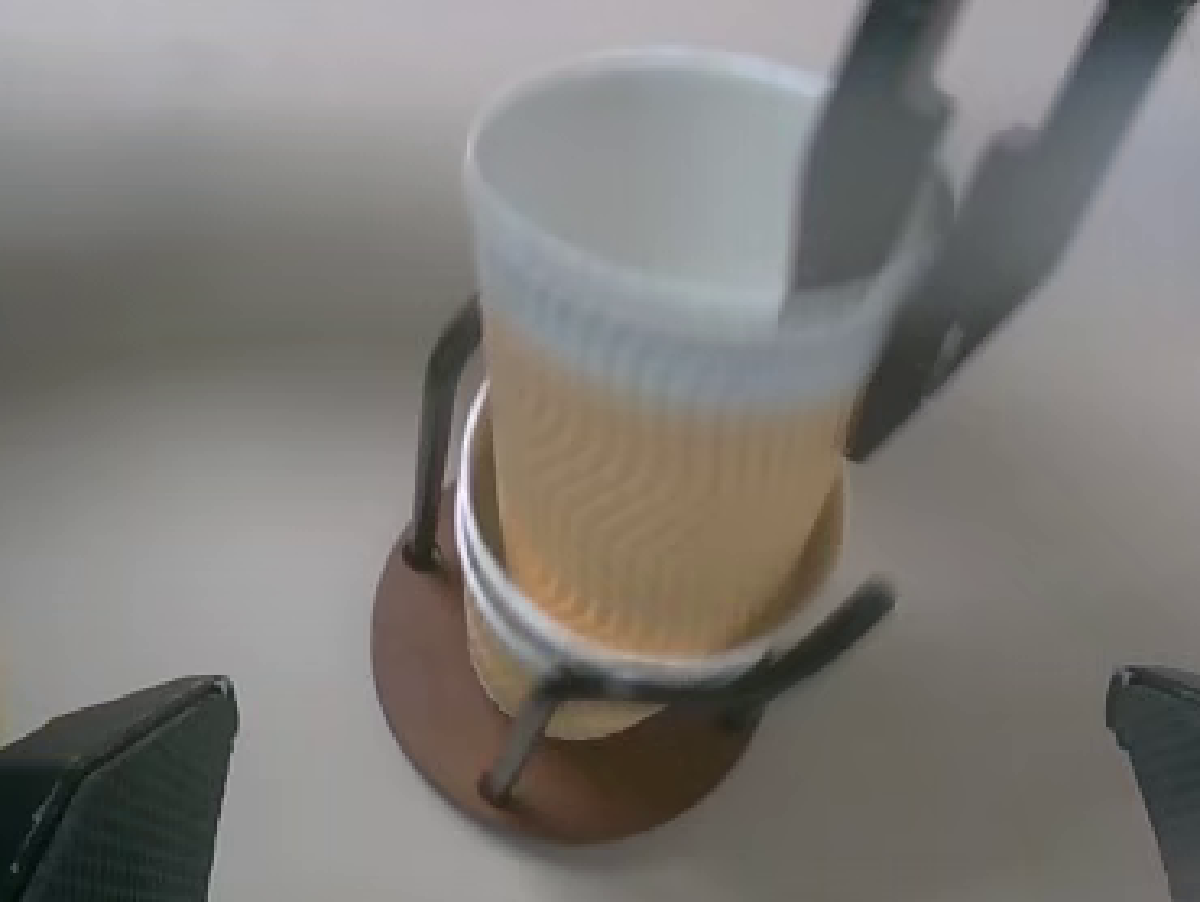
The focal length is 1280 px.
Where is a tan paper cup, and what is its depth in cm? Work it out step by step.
Location: (676, 400)
Edges: (480, 271), (848, 417)
Span in the image = sqrt((848 - 480)^2 + (417 - 271)^2) = 396 px
Physical span: about 6.1 cm
Depth = focal length * physical span / span in the image = 1280 * 6.1 / 396 = 19.7 cm
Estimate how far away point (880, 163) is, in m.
0.166
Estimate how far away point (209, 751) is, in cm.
9.7
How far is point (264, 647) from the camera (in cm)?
32.9
